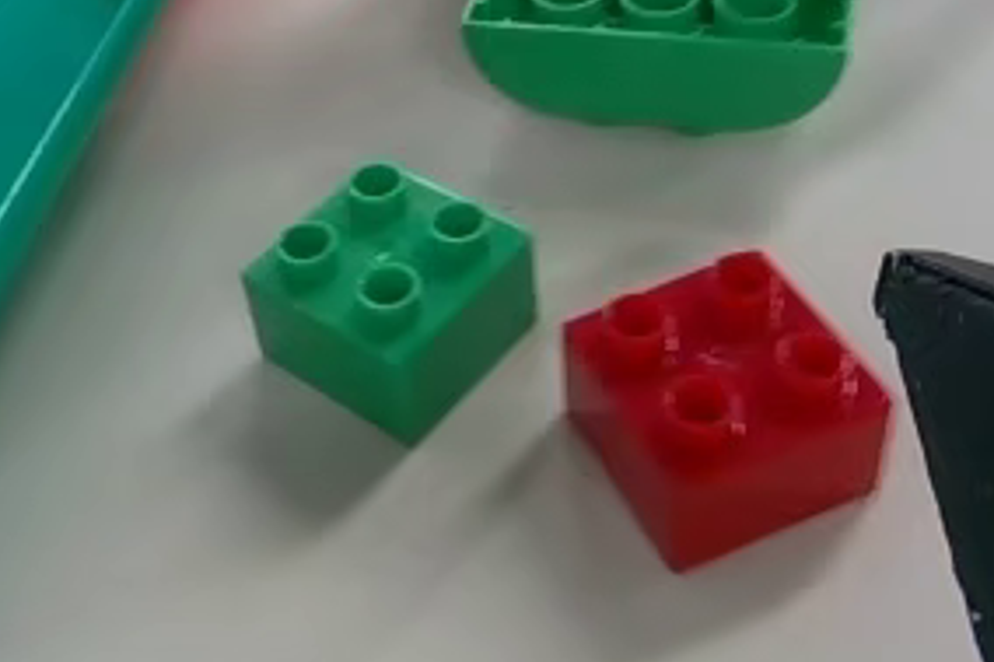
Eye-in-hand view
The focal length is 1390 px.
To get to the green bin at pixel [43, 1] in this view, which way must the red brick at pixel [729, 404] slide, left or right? left
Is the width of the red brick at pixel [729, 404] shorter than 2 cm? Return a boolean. False
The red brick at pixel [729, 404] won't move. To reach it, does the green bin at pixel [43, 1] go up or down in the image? down
